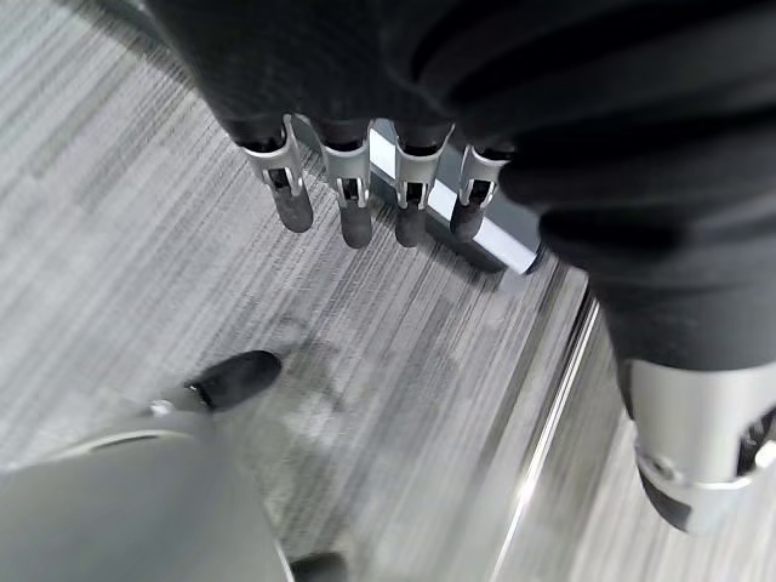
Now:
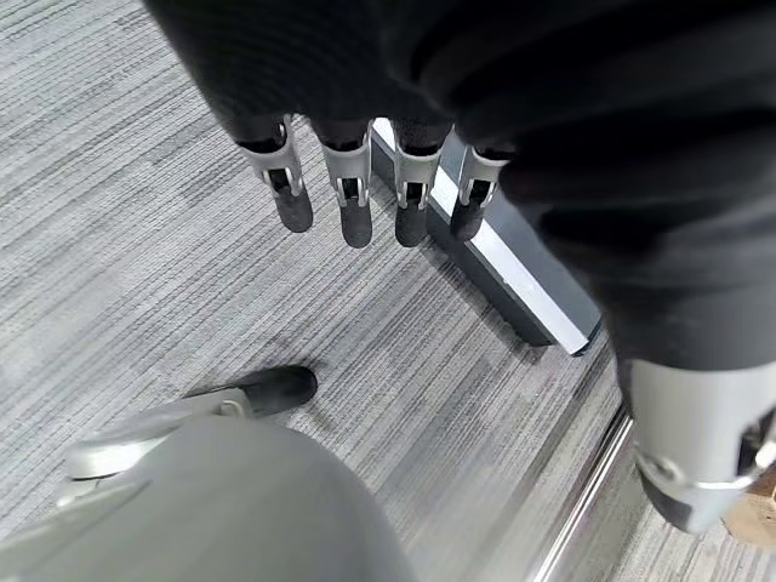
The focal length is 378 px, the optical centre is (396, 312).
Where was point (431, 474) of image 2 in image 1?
[413, 420]
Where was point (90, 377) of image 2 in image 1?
[38, 413]
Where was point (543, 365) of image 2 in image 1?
[504, 290]
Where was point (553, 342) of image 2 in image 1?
[505, 266]
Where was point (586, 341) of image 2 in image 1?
[535, 255]
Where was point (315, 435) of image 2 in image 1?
[290, 413]
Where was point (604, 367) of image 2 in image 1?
[563, 279]
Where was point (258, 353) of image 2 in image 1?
[208, 347]
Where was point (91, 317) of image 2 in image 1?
[19, 352]
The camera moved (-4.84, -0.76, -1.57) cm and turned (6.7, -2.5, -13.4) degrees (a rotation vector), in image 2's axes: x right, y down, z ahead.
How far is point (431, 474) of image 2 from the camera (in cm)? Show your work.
In image 1: (413, 420)
Lens distortion: small
Without the rotation = (413, 420) rotated by (-6.7, 2.5, 13.4) degrees = (399, 473)
Disparity in x = 399 - 431 = -32 px
Pixels from centre = 399 - 396 = 3 px
Depth = (focal length × move right - pixels from centre × move ahead) / disparity = (378 × (-4.84) - 3 × (-1.57)) / (-32) = (-1829.52 - (-4.71)) / (-32) = -1824.81 / (-32) = 57.0 cm
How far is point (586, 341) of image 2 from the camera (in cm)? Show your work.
In image 1: (535, 255)
Lens distortion: small
Without the rotation = (535, 255) rotated by (-6.7, 2.5, 13.4) degrees = (557, 335)
Disparity in x = 557 - 586 = -29 px
Pixels from centre = 557 - 396 = 161 px
Depth = (focal length × move right - pixels from centre × move ahead) / disparity = (378 × (-4.84) - 161 × (-1.57)) / (-29) = (-1829.52 - (-252.77)) / (-29) = -1576.75 / (-29) = 54.4 cm
